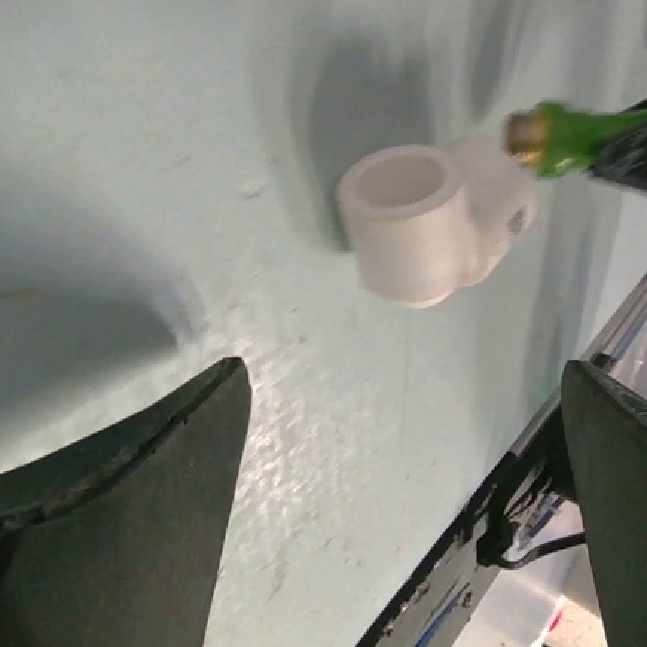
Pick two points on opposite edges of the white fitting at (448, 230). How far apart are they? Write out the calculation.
True span ≈ 4.0 cm
Opposite edges: (422, 145), (465, 285)
Span in pixels = √((465 − 422)² + (285 − 145)²) = 146 px
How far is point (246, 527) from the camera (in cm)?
19.3
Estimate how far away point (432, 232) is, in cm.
16.2
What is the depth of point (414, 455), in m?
0.286
